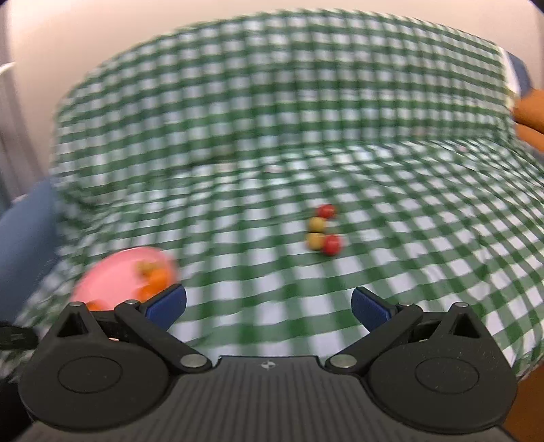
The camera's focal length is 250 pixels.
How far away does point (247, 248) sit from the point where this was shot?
42.1 centimeters
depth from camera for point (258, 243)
42.6 centimeters
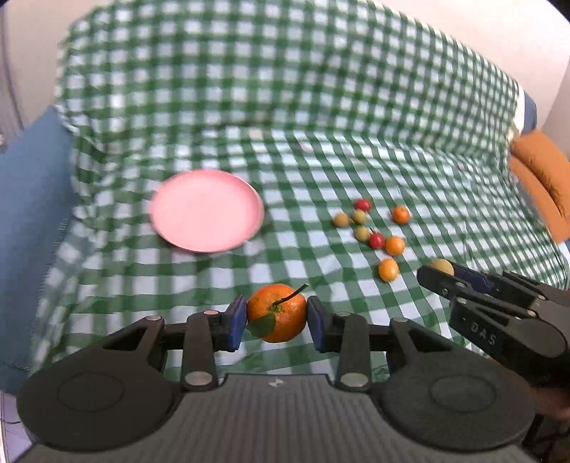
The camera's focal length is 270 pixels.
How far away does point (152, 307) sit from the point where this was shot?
33.7 centimeters
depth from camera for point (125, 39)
41.2 centimeters
